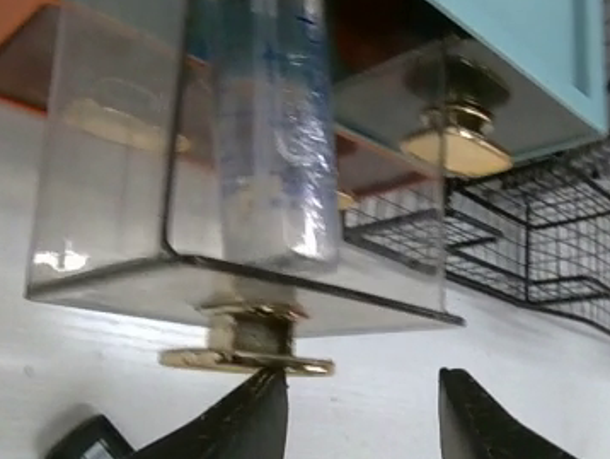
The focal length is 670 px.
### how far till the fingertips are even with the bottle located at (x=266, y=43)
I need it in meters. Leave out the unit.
0.082

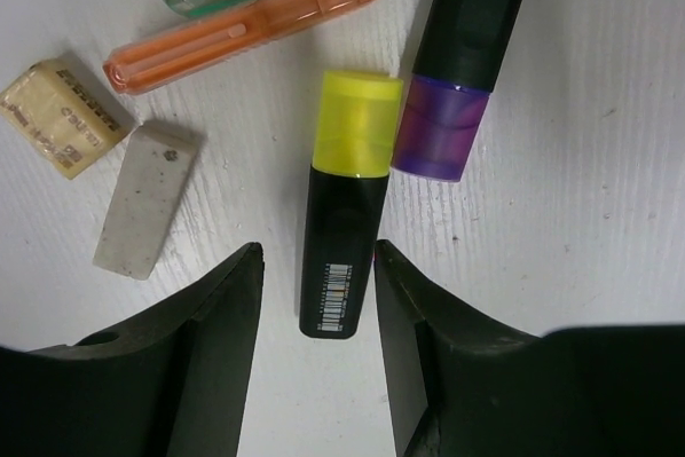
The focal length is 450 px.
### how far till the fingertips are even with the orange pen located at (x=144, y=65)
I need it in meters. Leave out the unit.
0.027

